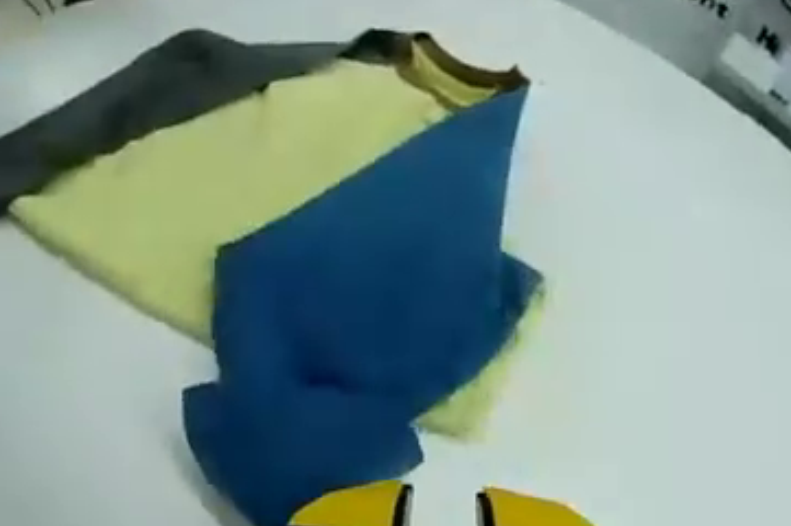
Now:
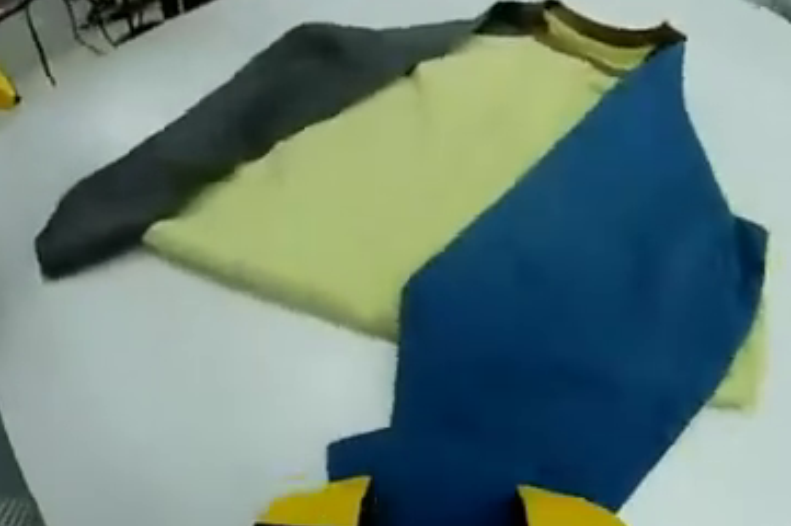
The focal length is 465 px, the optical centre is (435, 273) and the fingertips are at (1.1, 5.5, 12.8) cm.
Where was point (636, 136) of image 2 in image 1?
[439, 168]
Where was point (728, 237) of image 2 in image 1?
[494, 272]
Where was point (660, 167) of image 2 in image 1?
[451, 200]
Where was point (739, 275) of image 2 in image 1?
[496, 307]
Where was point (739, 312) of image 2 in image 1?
[485, 341]
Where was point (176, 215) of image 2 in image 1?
[38, 193]
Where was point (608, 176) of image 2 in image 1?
[395, 203]
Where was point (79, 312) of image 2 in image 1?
out of view
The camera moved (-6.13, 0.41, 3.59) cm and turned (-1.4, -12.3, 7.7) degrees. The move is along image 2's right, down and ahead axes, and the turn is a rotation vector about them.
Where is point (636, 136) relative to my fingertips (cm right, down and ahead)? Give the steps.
Match in image 1: (439, 168)
Lens distortion: too large to triangulate
Depth by eye: about 24.6 cm
Right of the camera: about 11.8 cm
Down from the camera: about -8.0 cm
From the fingertips = (right, down, depth) - fingertips = (11.8, -8.0, 24.6) - (1.1, 5.5, 12.8) = (10.7, -13.5, 11.8) cm
Between the fingers? no
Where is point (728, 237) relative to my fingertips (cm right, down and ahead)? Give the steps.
Match in image 1: (494, 272)
Lens distortion: too large to triangulate
Depth by eye: about 19.4 cm
Right of the camera: about 14.3 cm
Down from the camera: about -1.7 cm
From the fingertips = (right, down, depth) - fingertips = (14.3, -1.7, 19.4) - (1.1, 5.5, 12.8) = (13.2, -7.2, 6.6) cm
Between the fingers? no
